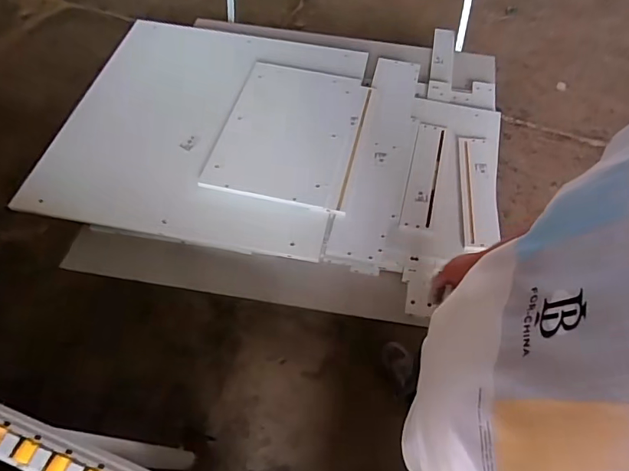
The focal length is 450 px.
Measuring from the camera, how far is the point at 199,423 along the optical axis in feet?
4.762

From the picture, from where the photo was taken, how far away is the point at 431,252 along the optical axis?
1.188 metres

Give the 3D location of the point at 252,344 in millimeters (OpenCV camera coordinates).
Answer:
(-207, 373, 1571)

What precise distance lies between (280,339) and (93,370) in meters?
0.570

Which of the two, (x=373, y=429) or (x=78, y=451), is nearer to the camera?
(x=78, y=451)

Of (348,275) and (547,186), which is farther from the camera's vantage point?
(547,186)

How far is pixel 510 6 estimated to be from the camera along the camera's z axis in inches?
96.12

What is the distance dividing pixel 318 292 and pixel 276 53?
0.866m

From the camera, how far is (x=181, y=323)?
5.142 feet

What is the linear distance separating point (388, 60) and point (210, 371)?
1.223 metres

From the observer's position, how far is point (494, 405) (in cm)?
28.4

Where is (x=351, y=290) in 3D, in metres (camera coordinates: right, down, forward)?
(0.103, 0.149, 1.212)

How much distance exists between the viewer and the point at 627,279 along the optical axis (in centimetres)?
22.3

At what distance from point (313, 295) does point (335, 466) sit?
58.1cm

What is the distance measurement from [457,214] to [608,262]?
1023 mm

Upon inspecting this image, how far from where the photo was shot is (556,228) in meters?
0.293

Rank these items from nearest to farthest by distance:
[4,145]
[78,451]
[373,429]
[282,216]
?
[78,451] → [282,216] → [373,429] → [4,145]

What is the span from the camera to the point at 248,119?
135.4 cm

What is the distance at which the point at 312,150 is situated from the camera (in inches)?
52.74

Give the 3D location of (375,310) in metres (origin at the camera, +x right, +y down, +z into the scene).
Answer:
(0.166, 0.199, 1.188)

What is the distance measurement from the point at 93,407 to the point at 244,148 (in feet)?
2.874

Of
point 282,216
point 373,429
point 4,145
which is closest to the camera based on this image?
point 282,216

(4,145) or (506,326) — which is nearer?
(506,326)
